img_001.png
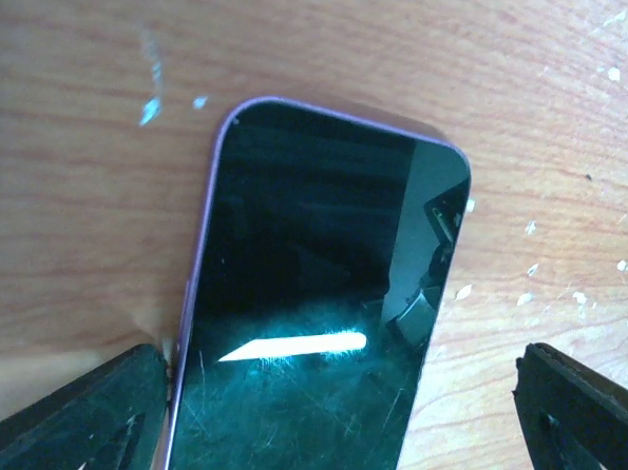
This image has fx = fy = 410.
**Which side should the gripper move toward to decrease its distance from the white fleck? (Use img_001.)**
Right.

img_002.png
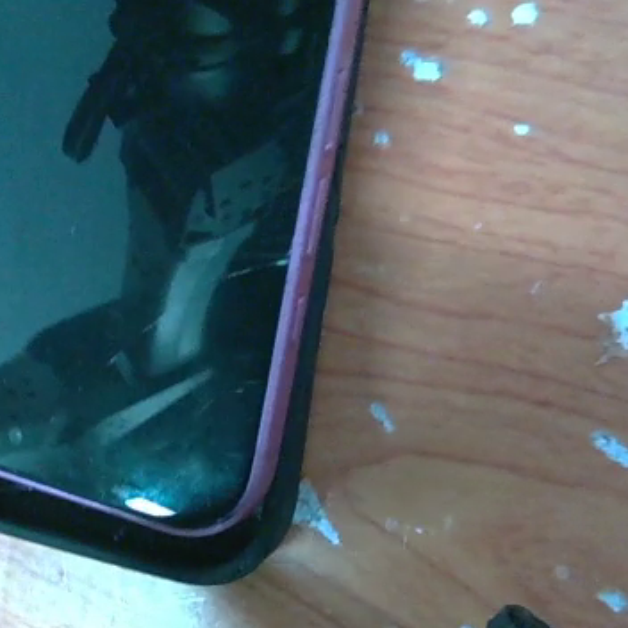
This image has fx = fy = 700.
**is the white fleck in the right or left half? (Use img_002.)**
Right.

